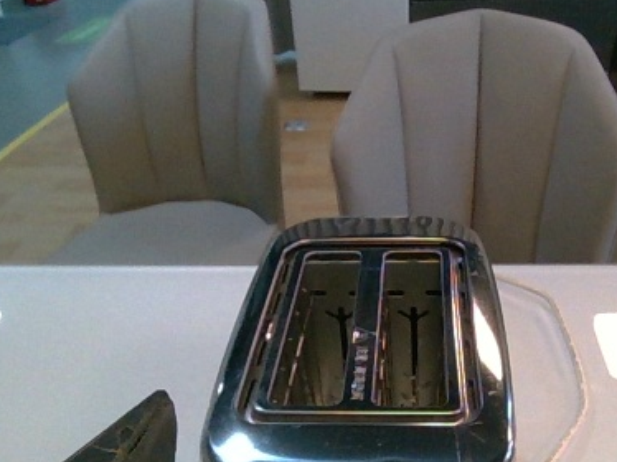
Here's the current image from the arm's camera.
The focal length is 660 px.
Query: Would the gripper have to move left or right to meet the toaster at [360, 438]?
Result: Left
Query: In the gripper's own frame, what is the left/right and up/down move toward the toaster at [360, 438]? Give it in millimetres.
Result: Left 22mm, then down 143mm
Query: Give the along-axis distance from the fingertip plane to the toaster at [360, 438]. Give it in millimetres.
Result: 143mm
